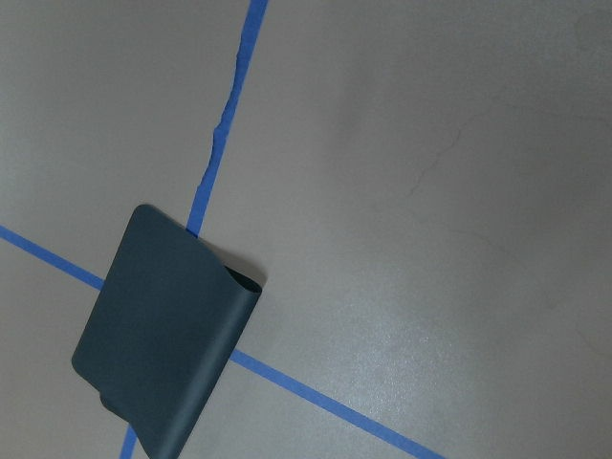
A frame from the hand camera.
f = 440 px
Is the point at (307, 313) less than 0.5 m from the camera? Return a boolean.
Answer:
True
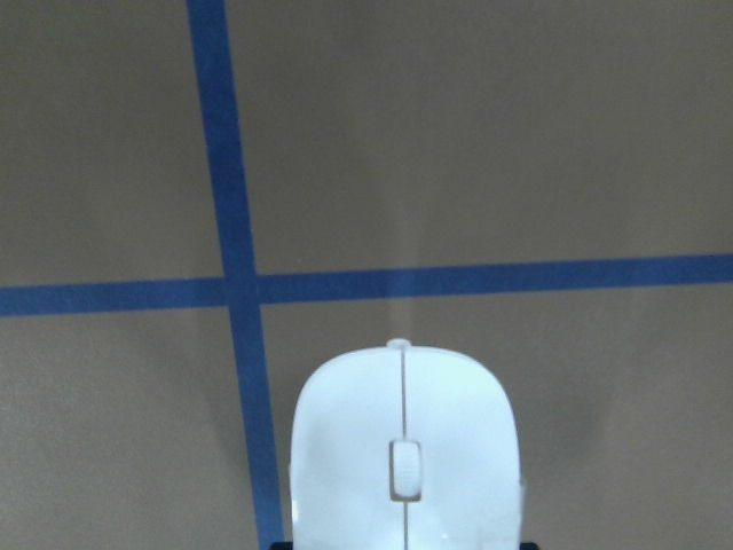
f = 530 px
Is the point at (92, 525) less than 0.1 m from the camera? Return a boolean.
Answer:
False
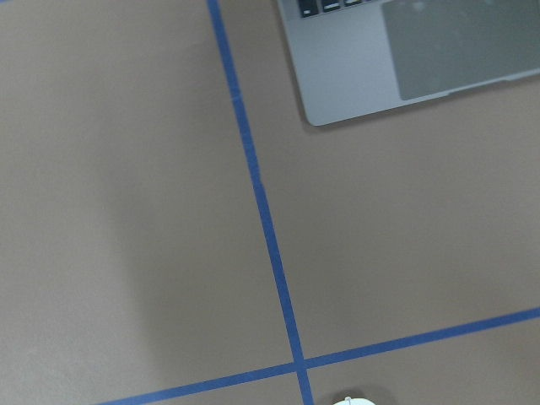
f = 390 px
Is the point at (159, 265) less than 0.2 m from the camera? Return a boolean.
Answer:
False
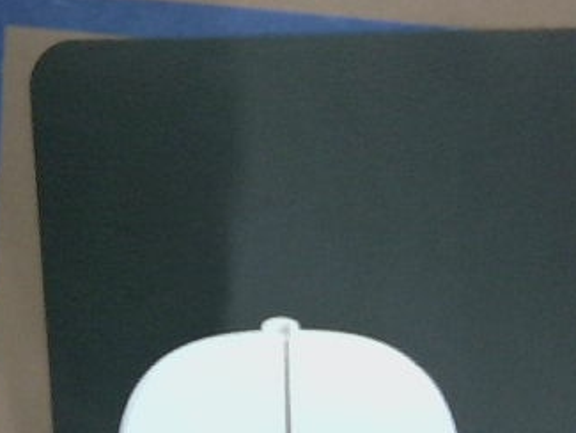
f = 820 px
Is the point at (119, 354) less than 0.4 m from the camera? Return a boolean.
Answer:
True
